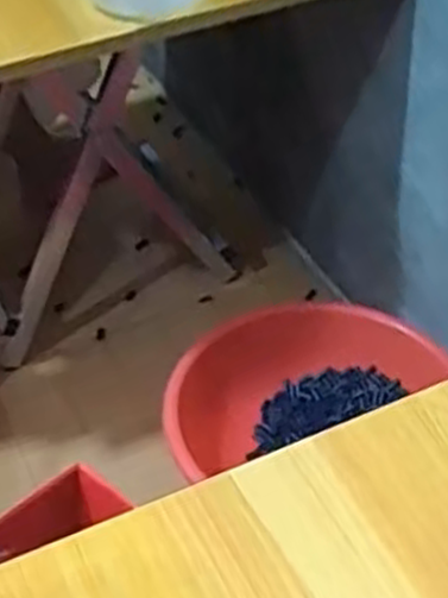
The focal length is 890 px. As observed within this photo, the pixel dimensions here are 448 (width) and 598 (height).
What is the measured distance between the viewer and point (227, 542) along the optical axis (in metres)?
0.434

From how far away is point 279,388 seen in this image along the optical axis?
1142 millimetres

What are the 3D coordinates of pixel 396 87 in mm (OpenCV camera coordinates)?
(201, -240, 1086)

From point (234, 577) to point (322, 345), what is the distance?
717 mm

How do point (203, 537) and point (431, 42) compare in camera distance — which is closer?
point (203, 537)

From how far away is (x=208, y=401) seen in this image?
3.736ft

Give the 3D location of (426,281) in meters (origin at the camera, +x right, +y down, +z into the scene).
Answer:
(0.246, -0.019, 1.092)

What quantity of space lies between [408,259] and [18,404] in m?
0.565

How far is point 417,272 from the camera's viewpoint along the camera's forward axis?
1118mm

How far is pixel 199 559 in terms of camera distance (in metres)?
0.426

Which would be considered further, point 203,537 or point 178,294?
point 178,294

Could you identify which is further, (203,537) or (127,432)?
(127,432)

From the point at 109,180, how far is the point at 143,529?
1250mm

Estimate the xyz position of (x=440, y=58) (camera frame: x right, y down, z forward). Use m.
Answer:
(0.226, -0.244, 0.977)

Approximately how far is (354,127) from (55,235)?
0.422 m

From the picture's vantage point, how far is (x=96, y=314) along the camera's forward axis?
134.0cm

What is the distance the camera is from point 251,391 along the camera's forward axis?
114.4cm

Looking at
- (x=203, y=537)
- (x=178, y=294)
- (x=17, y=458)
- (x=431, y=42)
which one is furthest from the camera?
(x=178, y=294)

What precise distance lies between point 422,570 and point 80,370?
0.912 metres

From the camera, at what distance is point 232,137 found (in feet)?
5.497

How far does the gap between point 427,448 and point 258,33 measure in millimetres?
1202

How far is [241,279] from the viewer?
4.465ft

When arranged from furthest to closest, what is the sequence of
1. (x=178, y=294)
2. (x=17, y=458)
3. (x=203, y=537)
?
(x=178, y=294)
(x=17, y=458)
(x=203, y=537)
